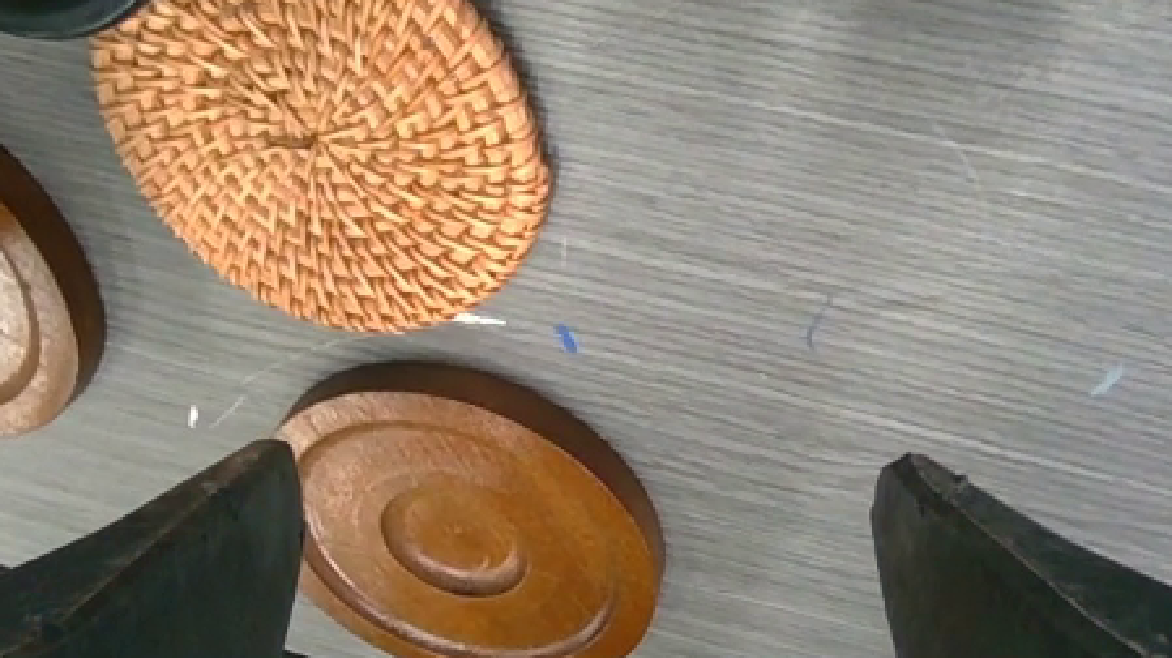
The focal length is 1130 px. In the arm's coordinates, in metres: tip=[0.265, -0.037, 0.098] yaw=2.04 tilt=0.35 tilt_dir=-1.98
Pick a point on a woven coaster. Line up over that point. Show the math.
Woven coaster: at (319, 113)
Where the gripper would land: (696, 169)
Offset right in the image ≈ -0.076 m
Offset up in the image ≈ 0.006 m
Image right, in the arm's axes = (cos(yaw), sin(yaw)) = (cos(2.04), sin(2.04)) = (-0.452, 0.892)
Image up, in the arm's axes = (-sin(yaw), cos(yaw)) = (-0.892, -0.452)
Move = offset right × image right + offset up × image up = -0.076 × (-0.452, 0.892) + 0.006 × (-0.892, -0.452) = (0.029, -0.071) m
Target = tip + move = (0.265, -0.037) + (0.029, -0.071) = (0.294, -0.108) m
Distance to move = √(0.029² + (-0.071)²) = 0.077 m
Lined up to begin with (within 0.02 m)? 0.077 ≥ 0.02, so no
